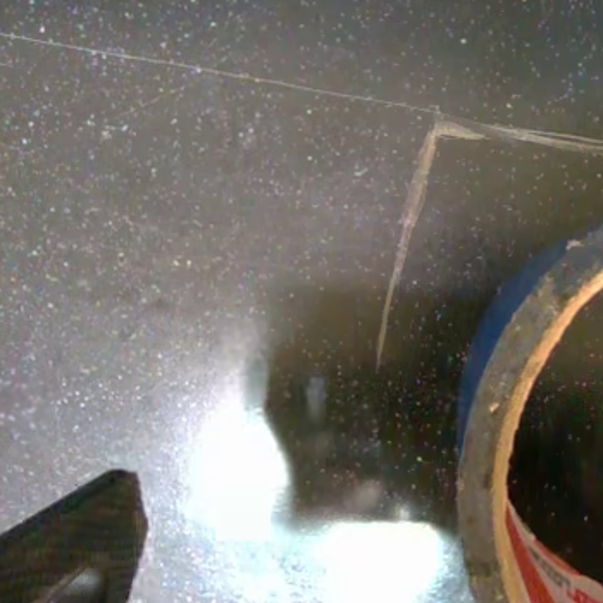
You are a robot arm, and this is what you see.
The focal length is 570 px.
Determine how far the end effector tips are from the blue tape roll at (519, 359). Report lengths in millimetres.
~47 millimetres
